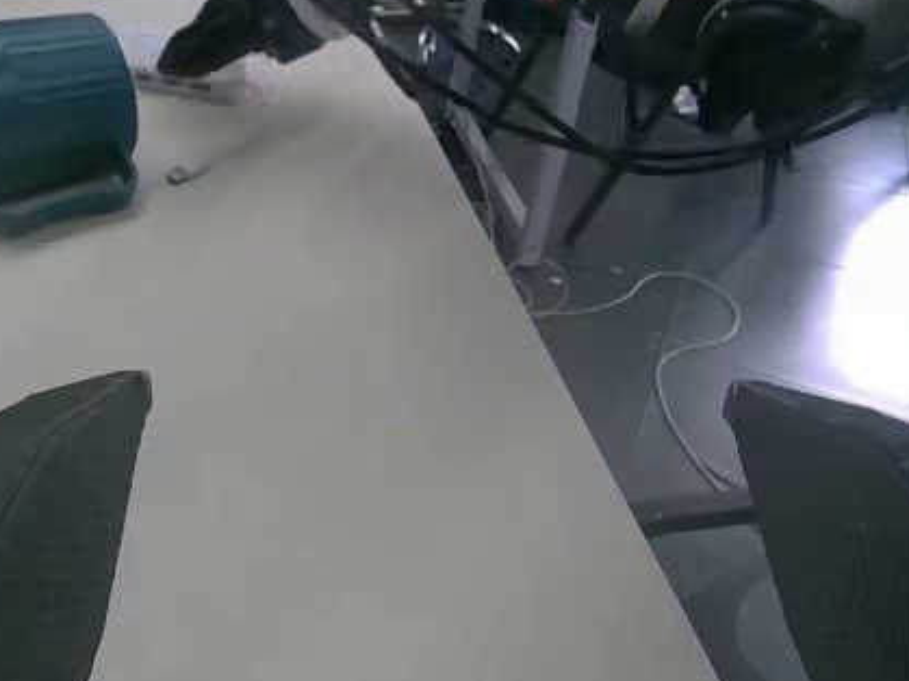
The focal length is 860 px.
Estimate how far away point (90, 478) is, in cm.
8.2
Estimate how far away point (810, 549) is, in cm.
8.4
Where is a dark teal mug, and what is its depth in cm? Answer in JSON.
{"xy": [16, 109], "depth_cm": 39.7}
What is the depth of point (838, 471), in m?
0.08
